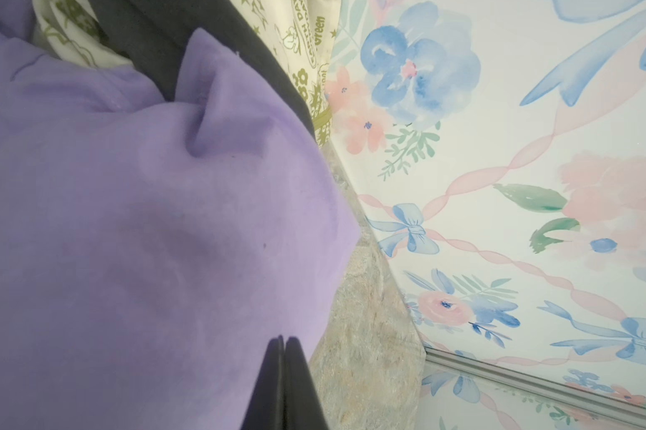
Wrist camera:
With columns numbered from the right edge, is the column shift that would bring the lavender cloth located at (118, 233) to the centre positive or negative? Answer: negative
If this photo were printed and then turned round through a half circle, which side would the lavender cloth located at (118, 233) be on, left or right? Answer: right
